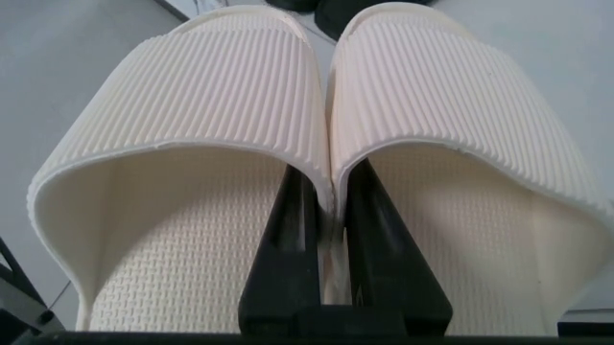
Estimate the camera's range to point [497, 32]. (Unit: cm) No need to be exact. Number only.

29

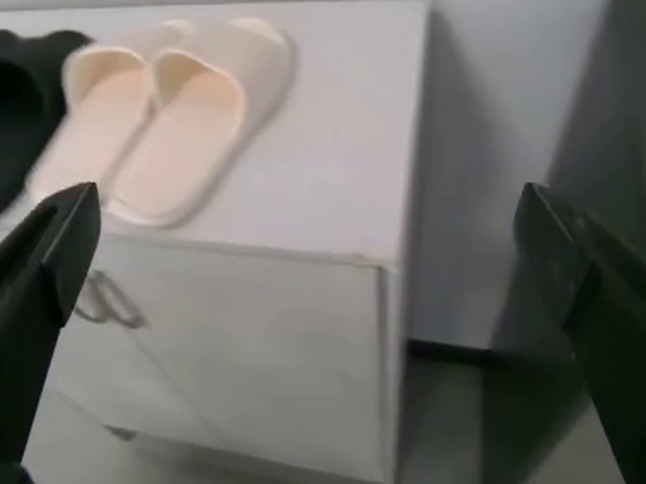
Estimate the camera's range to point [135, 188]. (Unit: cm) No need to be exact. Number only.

40

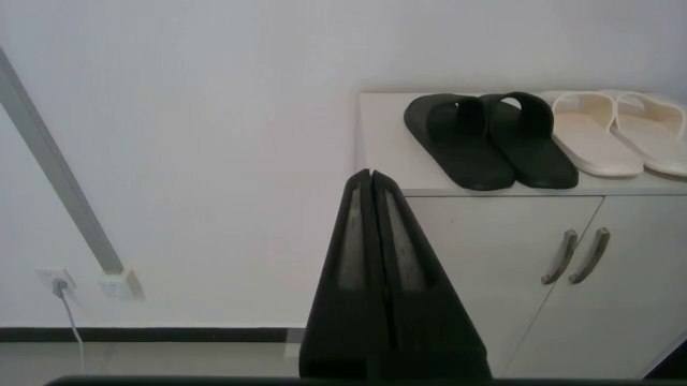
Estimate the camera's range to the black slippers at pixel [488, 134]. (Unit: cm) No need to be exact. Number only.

34

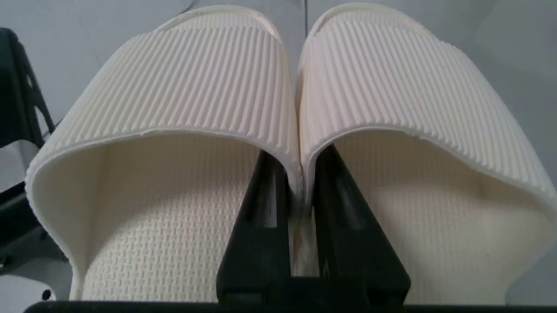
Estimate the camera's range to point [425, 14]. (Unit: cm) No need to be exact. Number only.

30

